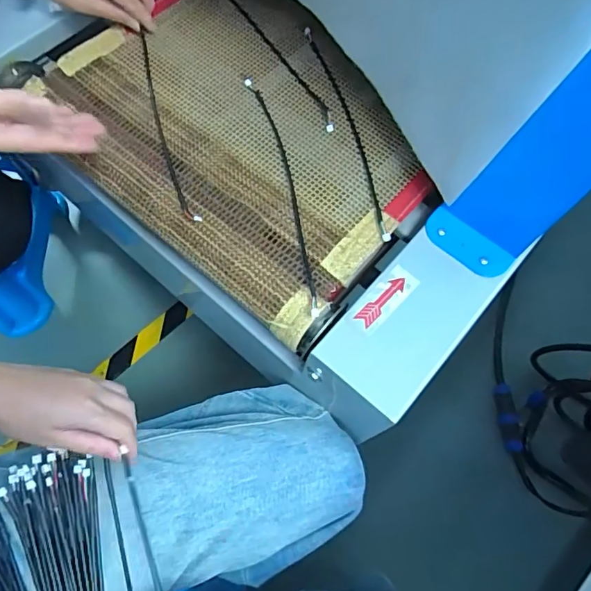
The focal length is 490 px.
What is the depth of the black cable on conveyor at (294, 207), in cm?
47.3
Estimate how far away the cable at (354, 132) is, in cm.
50.8
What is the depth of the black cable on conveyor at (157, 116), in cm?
49.9
